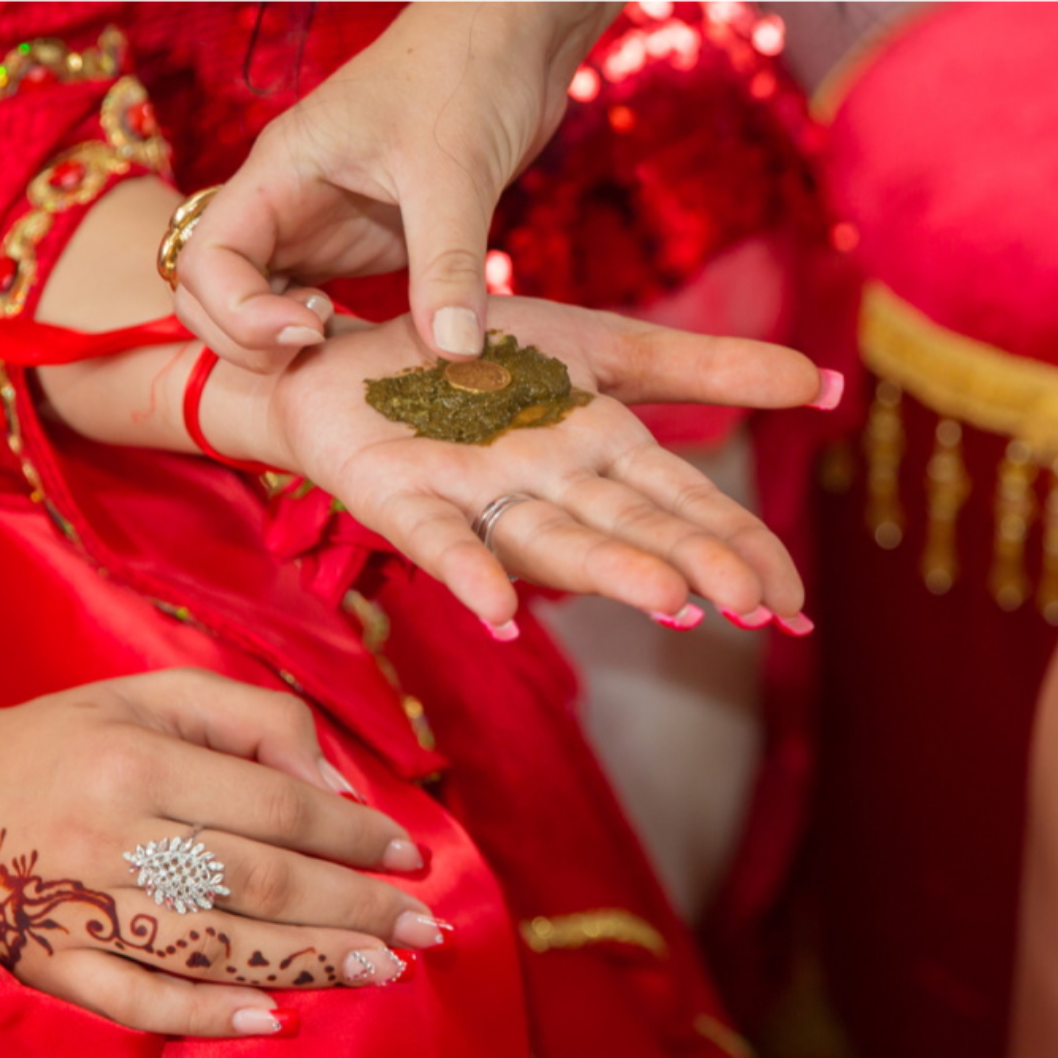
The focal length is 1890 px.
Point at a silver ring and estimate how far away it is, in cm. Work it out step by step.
Location: (178, 873)
Edge pixels: (126, 852), (227, 893)
Span in pixels = sqrt((227 - 126)^2 + (893 - 852)^2) = 109 px
Real span: about 2.7 cm
Distance = focal length * real span / span in pixels = 1890 * 2.7 / 109 = 46.8 cm
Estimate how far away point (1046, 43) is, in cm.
73.6
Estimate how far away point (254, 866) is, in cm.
47.1
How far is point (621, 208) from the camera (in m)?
0.743
